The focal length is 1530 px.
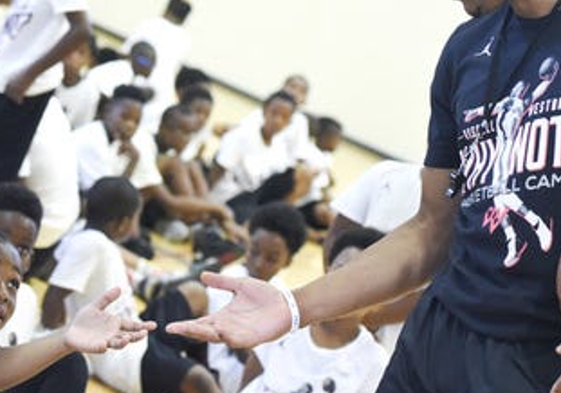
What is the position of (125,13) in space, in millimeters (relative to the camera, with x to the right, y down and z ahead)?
(-1629, -1923, 15974)

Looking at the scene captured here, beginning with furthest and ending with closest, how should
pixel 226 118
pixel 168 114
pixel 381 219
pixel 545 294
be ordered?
pixel 226 118, pixel 168 114, pixel 381 219, pixel 545 294

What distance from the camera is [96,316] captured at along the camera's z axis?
9.58ft

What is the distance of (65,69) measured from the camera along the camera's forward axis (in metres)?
8.16

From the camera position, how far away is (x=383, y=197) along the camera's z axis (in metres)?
5.65

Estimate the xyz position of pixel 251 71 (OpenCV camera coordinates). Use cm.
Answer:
(-30, -130, 1585)

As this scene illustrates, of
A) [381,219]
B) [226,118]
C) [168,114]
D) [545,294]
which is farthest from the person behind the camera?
[226,118]

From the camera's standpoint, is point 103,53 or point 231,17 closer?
point 103,53

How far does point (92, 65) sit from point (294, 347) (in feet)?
17.8

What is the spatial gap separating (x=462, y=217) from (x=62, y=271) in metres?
3.08

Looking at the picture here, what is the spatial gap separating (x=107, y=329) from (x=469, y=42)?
866 millimetres

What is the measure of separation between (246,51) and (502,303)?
13.4 m

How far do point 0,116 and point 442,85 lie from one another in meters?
3.46

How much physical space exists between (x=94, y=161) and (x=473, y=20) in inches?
192

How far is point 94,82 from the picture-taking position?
28.7 feet

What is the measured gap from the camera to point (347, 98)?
1579cm

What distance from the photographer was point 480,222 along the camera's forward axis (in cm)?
264

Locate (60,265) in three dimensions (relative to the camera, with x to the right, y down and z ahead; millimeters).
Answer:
(-810, 256, 5606)

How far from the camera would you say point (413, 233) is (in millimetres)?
2912

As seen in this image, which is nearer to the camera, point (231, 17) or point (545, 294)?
point (545, 294)

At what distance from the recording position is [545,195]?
2.55m

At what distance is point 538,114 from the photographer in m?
2.58

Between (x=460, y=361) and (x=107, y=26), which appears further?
(x=107, y=26)
